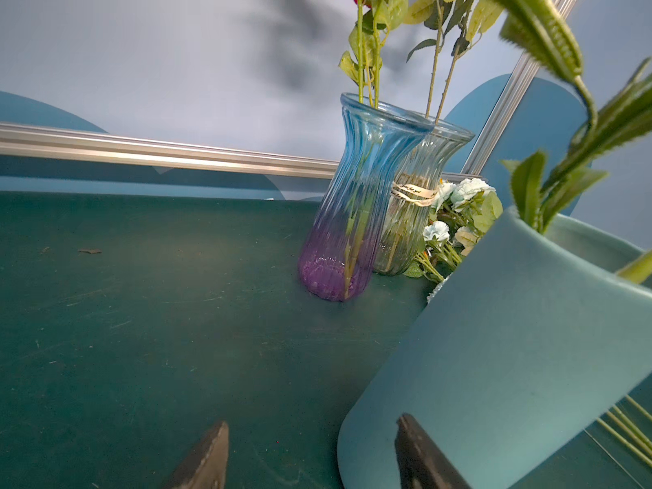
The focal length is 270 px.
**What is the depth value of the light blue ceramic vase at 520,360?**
Approx. 0.105 metres

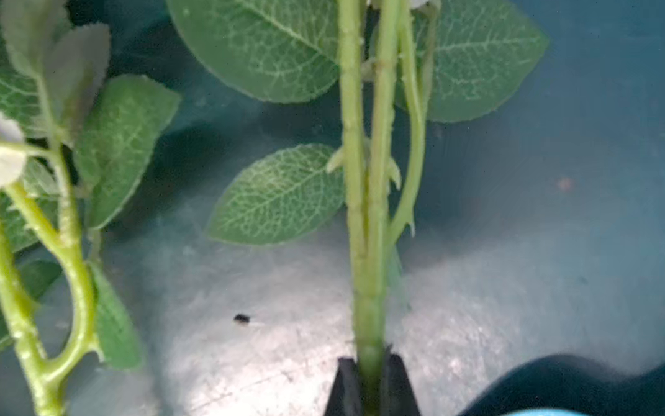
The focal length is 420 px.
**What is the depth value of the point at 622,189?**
Approx. 0.106 metres

